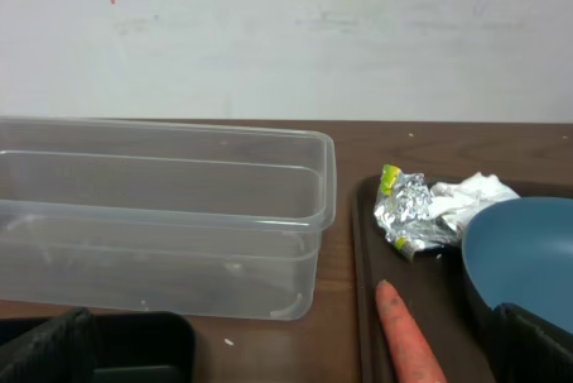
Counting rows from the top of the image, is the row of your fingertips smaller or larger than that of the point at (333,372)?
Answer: Smaller.
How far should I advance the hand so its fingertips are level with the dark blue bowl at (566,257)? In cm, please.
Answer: 21.8 cm.
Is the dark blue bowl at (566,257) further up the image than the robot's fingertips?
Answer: Yes.
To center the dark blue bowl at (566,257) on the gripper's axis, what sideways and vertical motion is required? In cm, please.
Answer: Right 23.7 cm, then down 14.1 cm.
